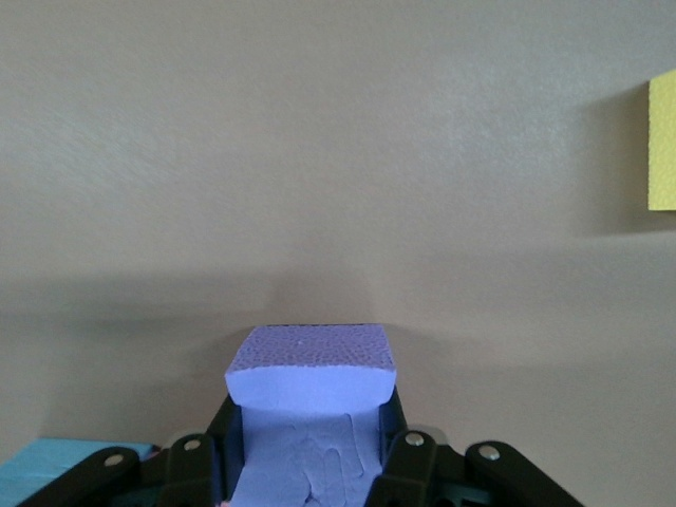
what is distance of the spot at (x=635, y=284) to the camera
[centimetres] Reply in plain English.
The spot at (x=635, y=284) appears at a camera distance of 19.6 cm.
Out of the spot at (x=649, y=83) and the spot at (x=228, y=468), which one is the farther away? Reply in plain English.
From the camera's viewpoint, the farther of the spot at (x=649, y=83) and the spot at (x=228, y=468) is the spot at (x=649, y=83).
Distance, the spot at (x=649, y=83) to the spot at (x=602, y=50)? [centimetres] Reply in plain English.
The actual distance between the spot at (x=649, y=83) and the spot at (x=602, y=50) is close to 2.7 cm.
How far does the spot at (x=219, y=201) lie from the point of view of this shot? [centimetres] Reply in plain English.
Measured from the camera, the spot at (x=219, y=201) is 19.4 cm away.
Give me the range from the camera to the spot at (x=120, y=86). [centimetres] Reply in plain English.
In this image, the depth of the spot at (x=120, y=86) is roughly 18.9 cm.
